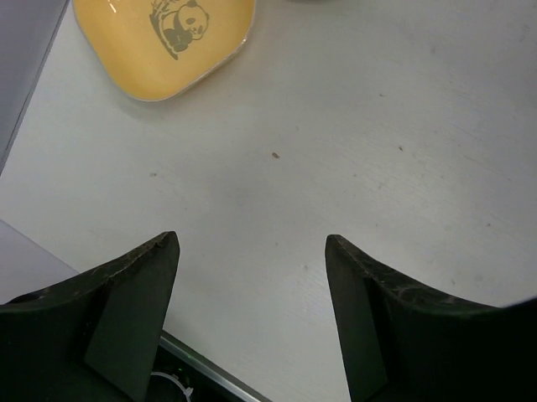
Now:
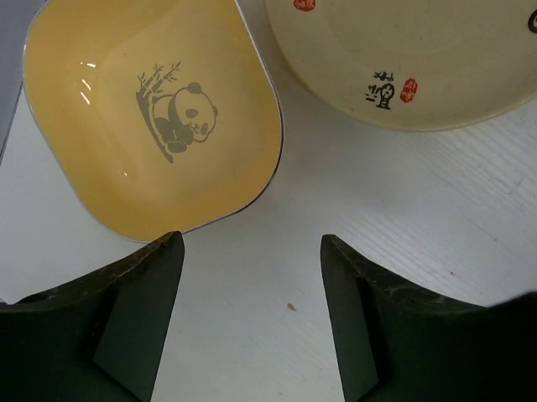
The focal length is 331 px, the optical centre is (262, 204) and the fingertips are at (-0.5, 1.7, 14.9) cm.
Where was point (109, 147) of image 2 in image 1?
[130, 55]
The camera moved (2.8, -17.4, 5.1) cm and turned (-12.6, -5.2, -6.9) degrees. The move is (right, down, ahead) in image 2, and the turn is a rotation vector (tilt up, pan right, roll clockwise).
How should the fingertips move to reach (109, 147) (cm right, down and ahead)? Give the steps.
Same point in image 1: (130, 55)
Lens distortion: small
With the camera's turn undone = (130, 55) rotated by (12.6, 5.2, 6.9) degrees = (173, -53)
Shift in y = -53 - 147 = -200 px
Pixels from centre = -53 - 204 = -257 px
Depth = (focal length * move down - pixels from centre * move ahead) / shift = (331 * (-17.4) - (-257) * 5.1) / (-200) = (-5759.4 - (-1310.7)) / (-200) = -4448.7 / (-200) = 22.2 cm
Right of the camera = (x - centre x) * depth / focal length = (109 - 262) * 22.2 / 331 = -10.3 cm
Down from the camera = (y - centre y) * depth / focal length = (147 - 204) * 22.2 / 331 = -3.8 cm
From the fingertips = (right, down, depth) - fingertips = (-10.3, -3.8, 22.2) - (-0.5, 1.7, 14.9) = (-9.8, -5.5, 7.3) cm
Is that point where the fingertips would close? no
